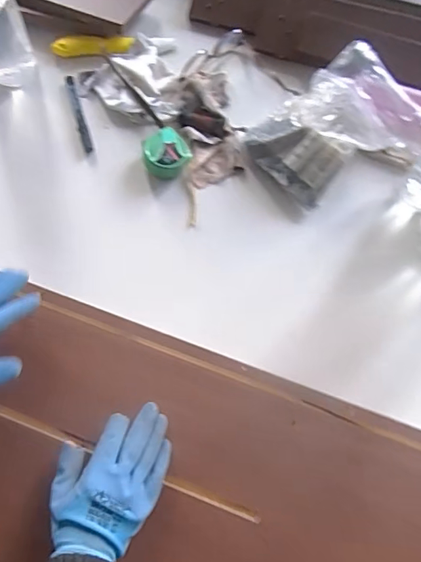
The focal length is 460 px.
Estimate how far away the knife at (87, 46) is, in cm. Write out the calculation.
Opposite edges: (50, 47), (134, 41)
Real size parallel to the image plane: about 13.7 cm
Apparent size = sqrt((134 - 50)^2 + (47 - 41)^2) = 84 px
Distance = focal length * real size / apparent size = 460 * 13.7 / 84 = 75.0 cm
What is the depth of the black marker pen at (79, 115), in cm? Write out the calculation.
Opposite edges: (68, 75), (90, 154)
Real size parallel to the image plane: about 12.7 cm
Apparent size = sqrt((90 - 68)^2 + (154 - 75)^2) = 82 px
Distance = focal length * real size / apparent size = 460 * 12.7 / 82 = 71.2 cm
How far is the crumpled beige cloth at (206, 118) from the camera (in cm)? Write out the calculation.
Opposite edges: (217, 40), (218, 183)
Real size parallel to the image plane: about 22.0 cm
Apparent size = sqrt((218 - 217)^2 + (183 - 40)^2) = 143 px
Distance = focal length * real size / apparent size = 460 * 22.0 / 143 = 70.8 cm
